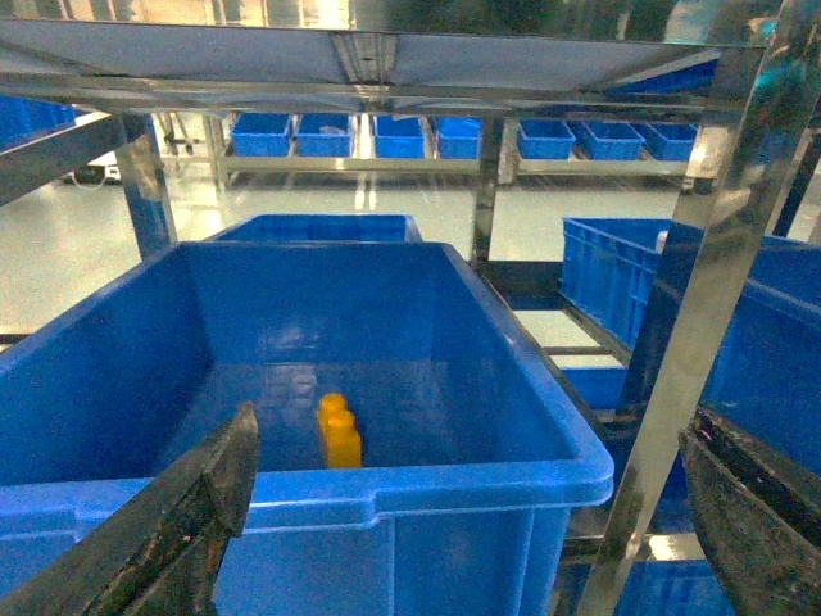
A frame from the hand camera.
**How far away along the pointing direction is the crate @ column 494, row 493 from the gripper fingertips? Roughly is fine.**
Estimated 0.08 metres.

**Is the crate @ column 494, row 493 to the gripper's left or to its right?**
Right, as far as I can tell.

